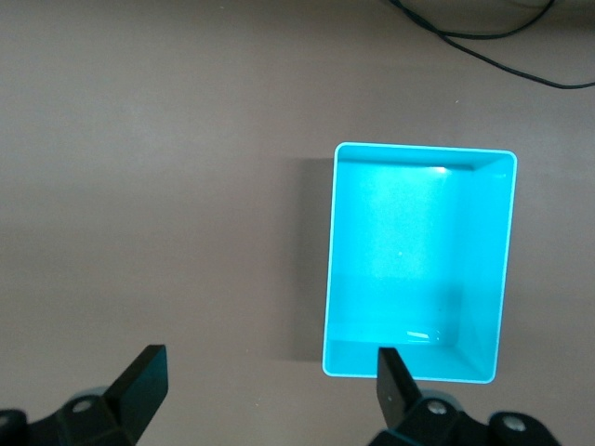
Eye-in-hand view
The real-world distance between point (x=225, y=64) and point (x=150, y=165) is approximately 20.1 centimeters.
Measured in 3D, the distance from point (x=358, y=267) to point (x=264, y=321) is 18.0 centimeters.
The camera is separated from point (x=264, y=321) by 59.7 centimeters.
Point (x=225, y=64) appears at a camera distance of 56.2 centimeters.
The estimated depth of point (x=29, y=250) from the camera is 59.2 centimeters.
